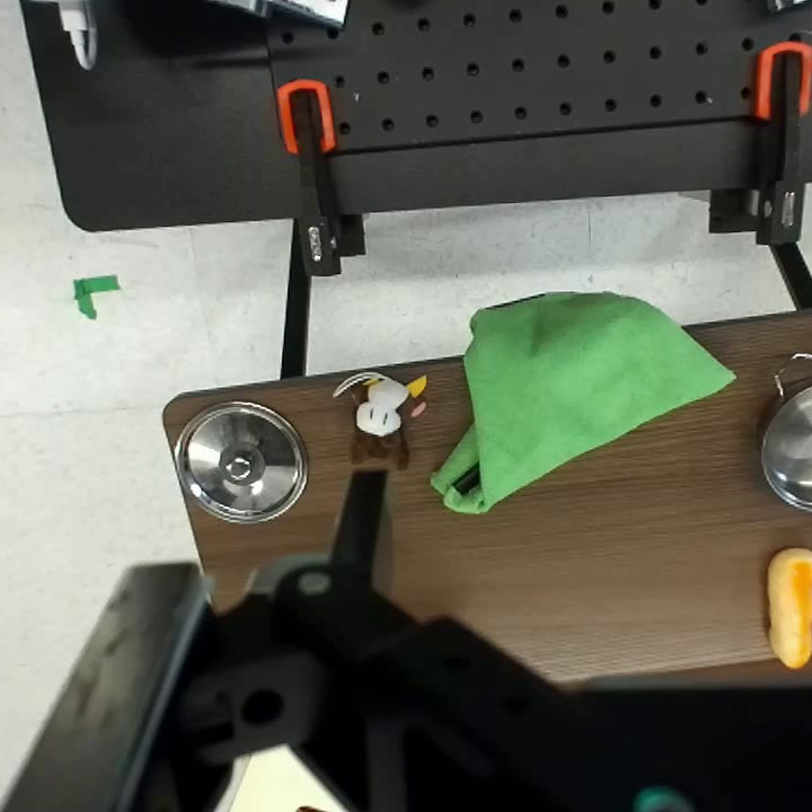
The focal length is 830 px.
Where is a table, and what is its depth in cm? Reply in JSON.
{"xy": [612, 585], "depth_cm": 65.0}
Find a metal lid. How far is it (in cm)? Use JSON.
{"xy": [241, 462], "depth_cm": 62.8}
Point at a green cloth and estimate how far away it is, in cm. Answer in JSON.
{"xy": [567, 377], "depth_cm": 56.8}
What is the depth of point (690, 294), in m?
1.309
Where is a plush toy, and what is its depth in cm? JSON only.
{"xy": [380, 415], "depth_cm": 58.9}
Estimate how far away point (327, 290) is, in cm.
137.1
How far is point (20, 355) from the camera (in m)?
1.399
